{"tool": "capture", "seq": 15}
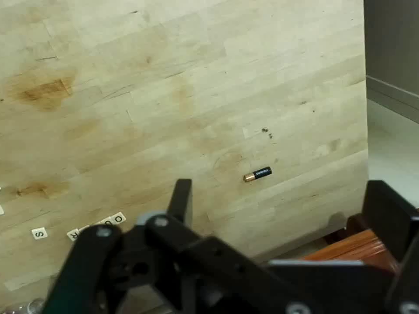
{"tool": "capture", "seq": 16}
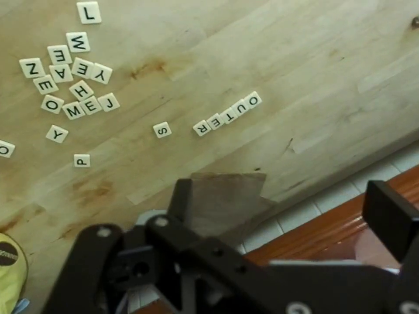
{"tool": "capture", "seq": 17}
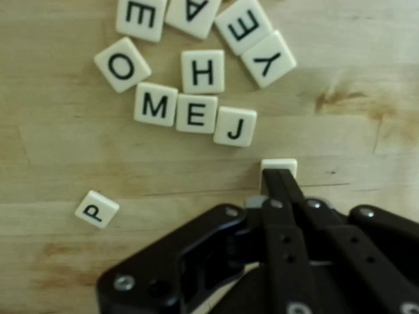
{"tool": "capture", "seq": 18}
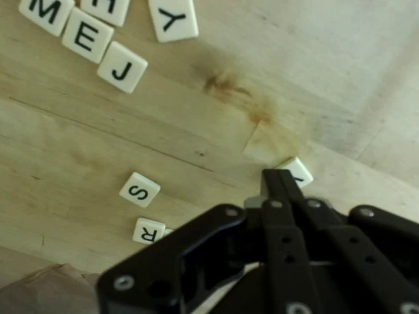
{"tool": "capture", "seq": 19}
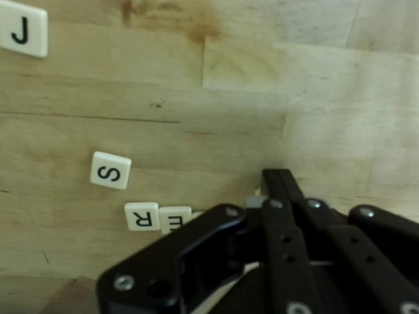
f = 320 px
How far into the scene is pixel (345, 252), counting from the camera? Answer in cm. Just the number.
9.0

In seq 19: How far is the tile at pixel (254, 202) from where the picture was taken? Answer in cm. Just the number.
14.1

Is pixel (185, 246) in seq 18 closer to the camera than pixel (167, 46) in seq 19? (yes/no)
Yes

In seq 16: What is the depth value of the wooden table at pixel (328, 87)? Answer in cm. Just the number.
43.5

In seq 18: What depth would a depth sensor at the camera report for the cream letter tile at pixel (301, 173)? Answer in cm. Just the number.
18.5

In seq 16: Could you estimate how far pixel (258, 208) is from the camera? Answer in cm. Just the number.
55.0

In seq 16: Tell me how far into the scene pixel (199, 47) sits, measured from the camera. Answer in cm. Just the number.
35.9

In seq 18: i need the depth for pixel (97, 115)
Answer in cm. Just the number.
17.2

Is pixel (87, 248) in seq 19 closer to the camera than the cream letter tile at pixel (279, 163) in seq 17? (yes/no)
No

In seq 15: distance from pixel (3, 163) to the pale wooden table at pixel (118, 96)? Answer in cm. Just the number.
18.8

